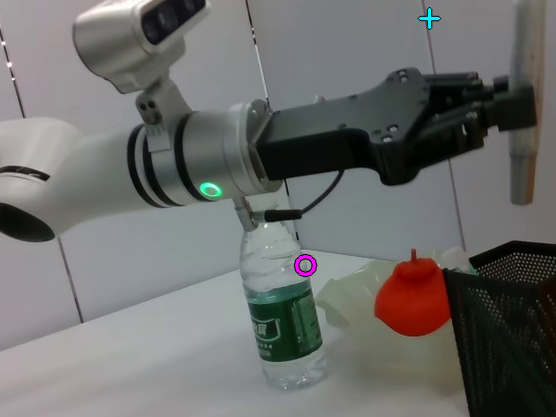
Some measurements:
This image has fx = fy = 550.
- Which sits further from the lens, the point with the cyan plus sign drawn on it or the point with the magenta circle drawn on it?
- the point with the cyan plus sign drawn on it
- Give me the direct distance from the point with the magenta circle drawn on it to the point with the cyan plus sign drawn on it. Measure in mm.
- 350 millimeters
